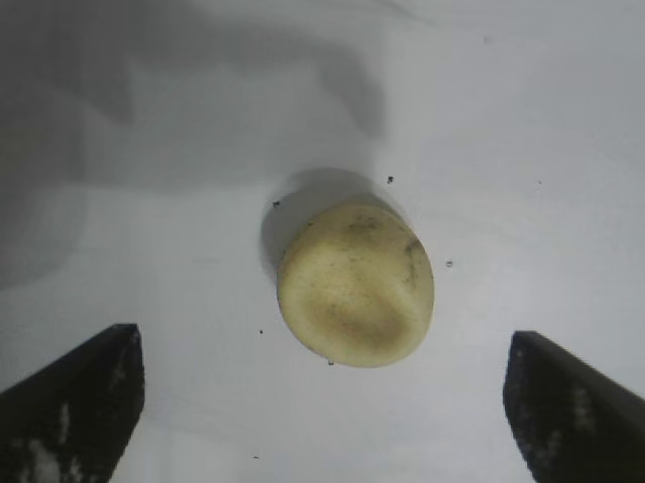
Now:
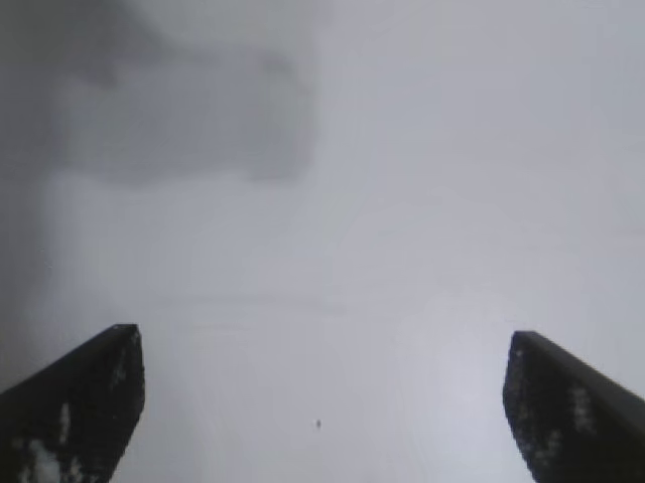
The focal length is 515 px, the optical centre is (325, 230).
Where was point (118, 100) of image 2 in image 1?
out of view
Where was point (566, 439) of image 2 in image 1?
on the gripper
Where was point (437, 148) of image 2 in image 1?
out of view
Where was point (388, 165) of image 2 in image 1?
out of view
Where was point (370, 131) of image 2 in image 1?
out of view
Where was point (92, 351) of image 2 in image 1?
on the gripper
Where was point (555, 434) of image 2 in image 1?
on the gripper
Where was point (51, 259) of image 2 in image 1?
out of view
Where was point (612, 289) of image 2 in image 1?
out of view
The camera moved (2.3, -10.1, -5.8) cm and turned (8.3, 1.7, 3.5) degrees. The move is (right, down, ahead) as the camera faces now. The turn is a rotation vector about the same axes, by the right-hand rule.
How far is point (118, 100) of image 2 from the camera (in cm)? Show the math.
In image 1: out of view, so can't triangulate
Estimated depth ≈ 24.8 cm
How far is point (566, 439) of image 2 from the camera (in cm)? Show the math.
In image 1: it moves with the camera, so can't triangulate
Estimated depth ≈ 9.7 cm
